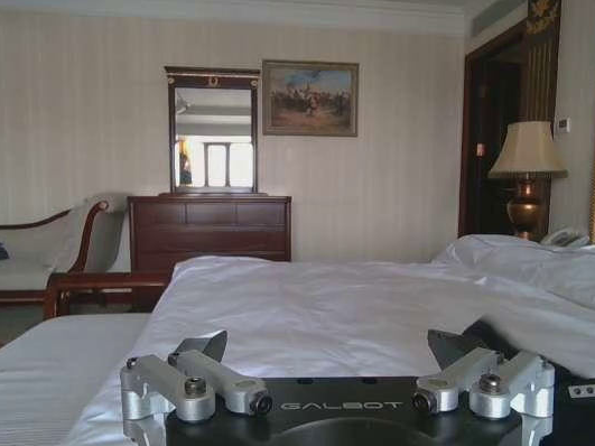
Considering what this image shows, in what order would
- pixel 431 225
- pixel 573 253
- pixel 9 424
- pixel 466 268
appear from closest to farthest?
pixel 9 424, pixel 573 253, pixel 466 268, pixel 431 225

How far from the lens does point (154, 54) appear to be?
3534mm

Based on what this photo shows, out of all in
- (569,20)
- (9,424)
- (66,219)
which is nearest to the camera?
(9,424)

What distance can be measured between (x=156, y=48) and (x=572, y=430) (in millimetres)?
3773

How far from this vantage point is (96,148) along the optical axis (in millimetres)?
3517

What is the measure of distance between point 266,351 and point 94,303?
316.6 centimetres

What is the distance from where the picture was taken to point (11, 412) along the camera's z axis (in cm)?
88.5

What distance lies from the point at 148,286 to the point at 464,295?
1149 mm

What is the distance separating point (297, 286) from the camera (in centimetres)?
126.7

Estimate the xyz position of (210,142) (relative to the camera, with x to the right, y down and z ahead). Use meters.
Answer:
(-0.699, -0.641, 3.589)

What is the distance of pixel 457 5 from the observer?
3.771 metres

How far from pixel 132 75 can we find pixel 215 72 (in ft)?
2.138

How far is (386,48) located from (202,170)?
6.081ft

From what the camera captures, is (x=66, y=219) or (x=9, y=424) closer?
(x=9, y=424)

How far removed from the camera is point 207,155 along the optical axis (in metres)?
3.594

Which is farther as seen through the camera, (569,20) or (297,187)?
(297,187)

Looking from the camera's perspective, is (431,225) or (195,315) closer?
(195,315)

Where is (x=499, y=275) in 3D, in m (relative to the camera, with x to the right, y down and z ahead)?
(0.684, 0.177, 1.479)

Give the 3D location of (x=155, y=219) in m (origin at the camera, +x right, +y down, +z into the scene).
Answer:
(-1.004, -0.026, 3.147)

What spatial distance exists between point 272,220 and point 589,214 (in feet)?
6.533

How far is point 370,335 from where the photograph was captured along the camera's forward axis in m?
0.842

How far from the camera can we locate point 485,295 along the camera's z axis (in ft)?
3.728

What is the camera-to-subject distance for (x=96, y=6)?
11.325ft
